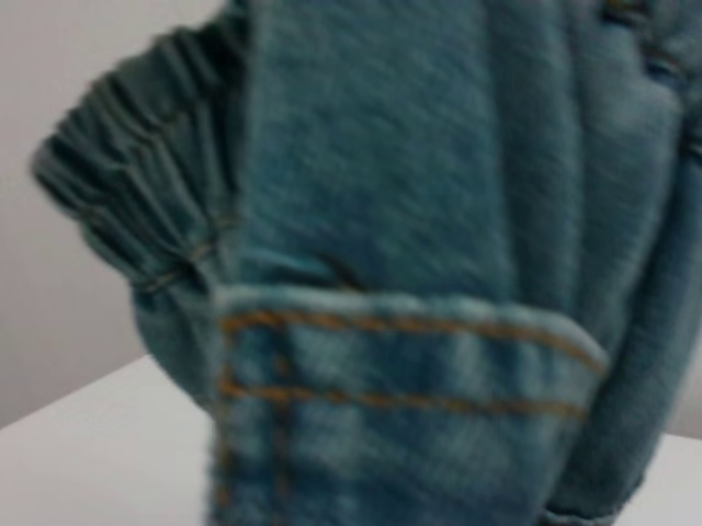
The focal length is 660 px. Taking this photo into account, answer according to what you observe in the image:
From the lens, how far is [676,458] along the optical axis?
357 millimetres

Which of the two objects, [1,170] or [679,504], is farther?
[1,170]

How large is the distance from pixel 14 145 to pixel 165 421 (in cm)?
27.9

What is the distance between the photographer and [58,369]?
62.5 centimetres

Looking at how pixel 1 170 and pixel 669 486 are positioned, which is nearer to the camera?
pixel 669 486

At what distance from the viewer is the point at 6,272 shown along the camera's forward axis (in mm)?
600

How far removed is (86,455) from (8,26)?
0.369 m

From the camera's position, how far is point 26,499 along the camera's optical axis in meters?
0.447

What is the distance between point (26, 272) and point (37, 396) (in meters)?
0.117

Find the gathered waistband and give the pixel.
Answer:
(132,185)

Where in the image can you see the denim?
[416, 219]

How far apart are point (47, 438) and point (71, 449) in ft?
0.127

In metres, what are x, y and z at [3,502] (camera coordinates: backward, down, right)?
(-0.448, 0.159, -0.238)

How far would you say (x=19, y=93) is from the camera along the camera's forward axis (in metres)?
0.583

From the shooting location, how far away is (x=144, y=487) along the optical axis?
43.2 cm

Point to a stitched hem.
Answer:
(407, 351)

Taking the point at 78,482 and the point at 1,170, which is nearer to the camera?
the point at 78,482

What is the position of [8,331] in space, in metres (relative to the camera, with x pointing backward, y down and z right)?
(-0.598, 0.059, -0.312)

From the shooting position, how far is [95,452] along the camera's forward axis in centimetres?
49.5

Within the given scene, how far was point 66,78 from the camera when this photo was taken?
57.4 centimetres
